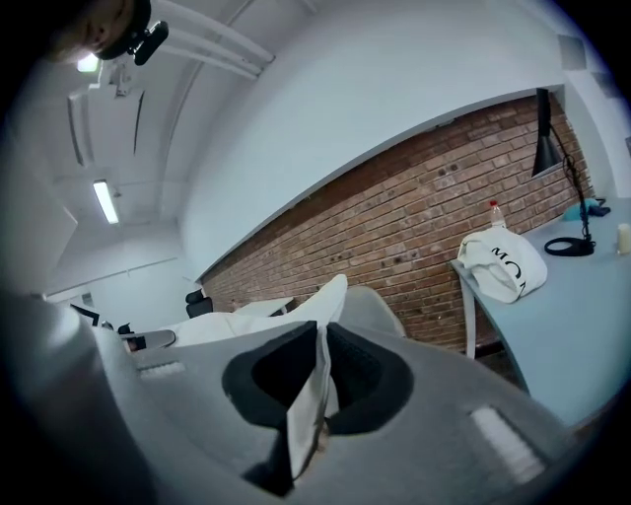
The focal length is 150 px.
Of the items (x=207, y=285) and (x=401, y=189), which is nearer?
(x=401, y=189)

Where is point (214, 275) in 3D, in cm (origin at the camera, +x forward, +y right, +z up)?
(236.1, -185.4, -48.1)

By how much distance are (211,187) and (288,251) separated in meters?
1.348

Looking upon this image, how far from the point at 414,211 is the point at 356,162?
0.403 meters

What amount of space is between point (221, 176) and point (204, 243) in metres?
1.141

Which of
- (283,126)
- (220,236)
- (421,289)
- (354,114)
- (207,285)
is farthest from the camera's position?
(207,285)

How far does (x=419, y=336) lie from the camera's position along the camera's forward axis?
781 mm

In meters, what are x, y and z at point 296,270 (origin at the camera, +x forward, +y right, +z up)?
(1.223, -0.175, -0.180)

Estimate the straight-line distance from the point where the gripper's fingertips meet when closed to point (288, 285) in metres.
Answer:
1.264

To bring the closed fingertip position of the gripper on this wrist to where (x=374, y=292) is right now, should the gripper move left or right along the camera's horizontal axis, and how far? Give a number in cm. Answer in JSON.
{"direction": "right", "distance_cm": 30.3}

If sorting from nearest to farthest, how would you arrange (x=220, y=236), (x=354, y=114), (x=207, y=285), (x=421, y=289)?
(x=354, y=114)
(x=421, y=289)
(x=220, y=236)
(x=207, y=285)

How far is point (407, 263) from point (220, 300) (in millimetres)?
3057

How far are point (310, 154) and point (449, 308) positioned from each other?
121.4cm

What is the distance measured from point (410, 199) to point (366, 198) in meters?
0.245

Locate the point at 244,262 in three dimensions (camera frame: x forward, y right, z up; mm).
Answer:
(1658, -867, -164)

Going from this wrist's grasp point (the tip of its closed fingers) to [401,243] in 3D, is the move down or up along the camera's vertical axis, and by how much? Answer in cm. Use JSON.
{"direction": "up", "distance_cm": 8.6}

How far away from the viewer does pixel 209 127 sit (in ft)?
4.583

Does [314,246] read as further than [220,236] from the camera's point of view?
No

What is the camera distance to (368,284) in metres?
0.915

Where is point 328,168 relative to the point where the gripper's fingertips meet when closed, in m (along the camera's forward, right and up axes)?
(0.645, 0.069, 0.493)

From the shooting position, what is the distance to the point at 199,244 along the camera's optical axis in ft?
6.968

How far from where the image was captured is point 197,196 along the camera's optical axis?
1.852m

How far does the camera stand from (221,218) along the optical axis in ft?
4.930

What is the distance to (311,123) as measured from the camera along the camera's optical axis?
0.740m

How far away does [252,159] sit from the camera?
3.464ft

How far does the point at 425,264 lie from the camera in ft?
2.335

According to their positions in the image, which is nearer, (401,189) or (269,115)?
(401,189)
